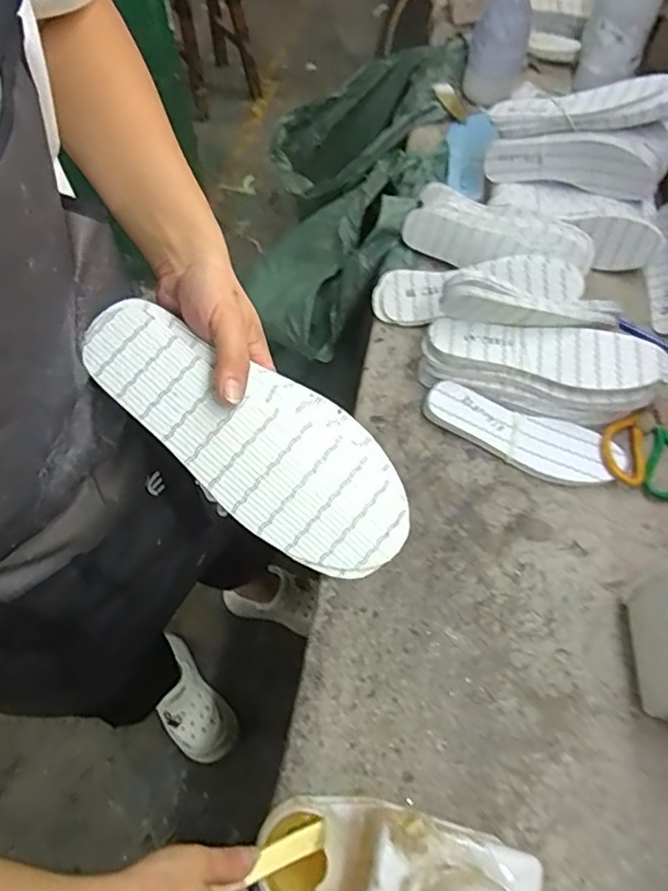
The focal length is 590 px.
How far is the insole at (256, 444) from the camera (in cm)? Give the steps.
Opposite edges: (91, 323), (399, 553)
True span ≈ 25.1 cm
Span in the image = √((399 - 91)² + (553 - 323)²) = 384 px
Depth = focal length · true span / span in the image = 590 · 25.1 / 384 = 38.6 cm
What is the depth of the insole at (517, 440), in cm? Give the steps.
Opposite edges: (422, 406), (606, 470)
True span ≈ 23.1 cm
Span in the image = √((606 - 422)² + (470 - 406)²) = 195 px
Depth = focal length · true span / span in the image = 590 · 23.1 / 195 = 69.9 cm
